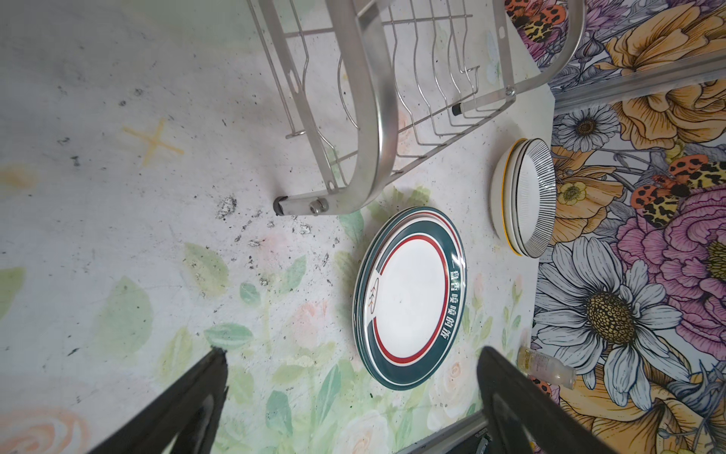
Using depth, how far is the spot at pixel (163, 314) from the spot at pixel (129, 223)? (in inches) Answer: about 2.4 in
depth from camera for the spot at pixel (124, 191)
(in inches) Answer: about 6.3 in
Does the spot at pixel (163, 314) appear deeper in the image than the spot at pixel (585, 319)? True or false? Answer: false
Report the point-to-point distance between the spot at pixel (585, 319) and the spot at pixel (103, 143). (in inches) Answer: about 35.2 in
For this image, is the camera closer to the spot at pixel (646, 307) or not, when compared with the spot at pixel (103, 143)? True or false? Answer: false
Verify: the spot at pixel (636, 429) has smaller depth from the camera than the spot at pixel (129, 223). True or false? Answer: false
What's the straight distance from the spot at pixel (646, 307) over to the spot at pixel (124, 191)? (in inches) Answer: about 34.9 in
